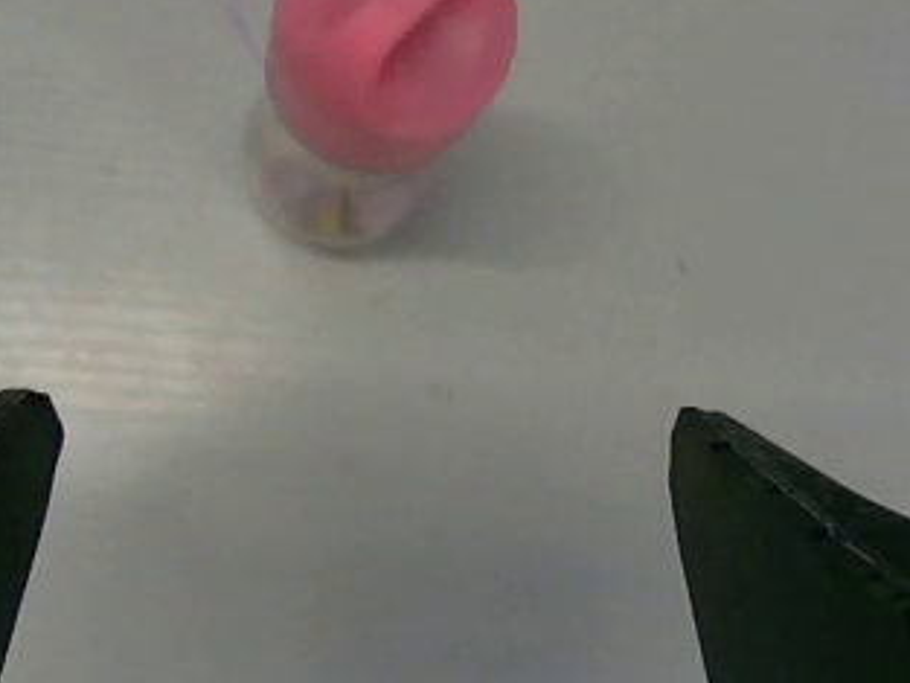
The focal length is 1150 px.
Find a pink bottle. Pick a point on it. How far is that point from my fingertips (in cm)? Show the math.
Where the fingertips would meet: at (354, 429), depth: about 14.9 cm
Pink bottle: at (391, 50), depth: about 18.1 cm
Ahead = object depth - fingertip depth = 18.1 - 14.9 = 3.2 cm
Right of the fingertips: about 0.4 cm
Down from the fingertips: about -5.6 cm
Total distance = sqrt(ahead^2 + right^2 + down^2) = sqrt(3.2^2 + 0.4^2 + (-5.6)^2) = 6.5 cm
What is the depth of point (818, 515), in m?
0.102
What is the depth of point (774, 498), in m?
0.108
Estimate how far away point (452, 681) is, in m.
0.300
